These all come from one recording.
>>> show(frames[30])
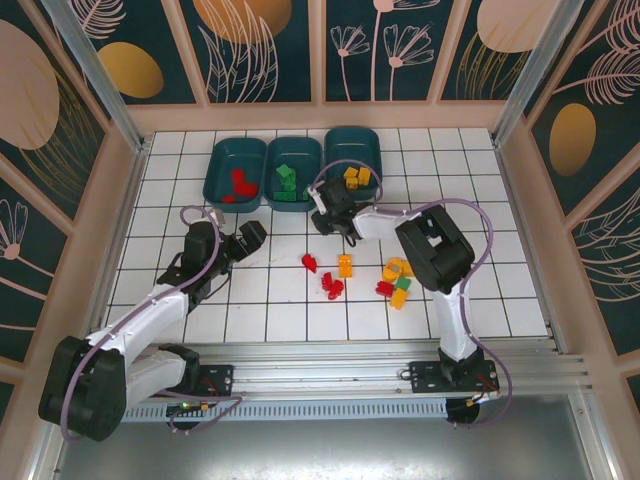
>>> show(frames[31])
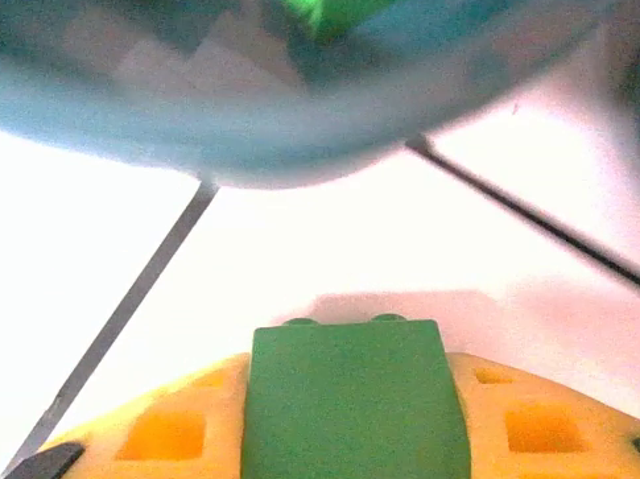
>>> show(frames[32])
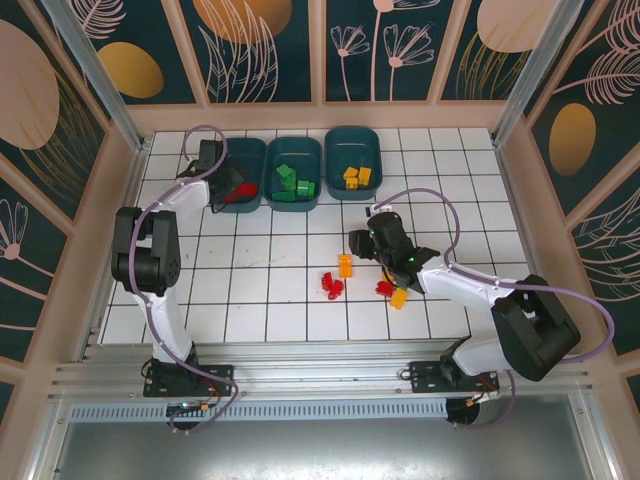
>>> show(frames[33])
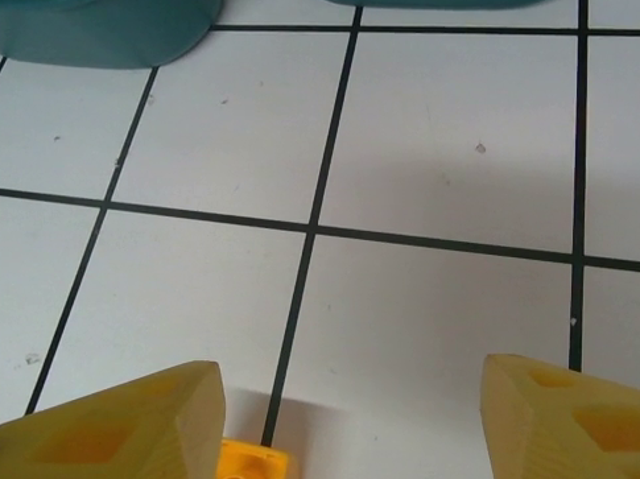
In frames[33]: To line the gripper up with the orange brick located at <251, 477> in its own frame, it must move 3.0 in down.
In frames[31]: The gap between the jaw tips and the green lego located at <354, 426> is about 0.8 in.
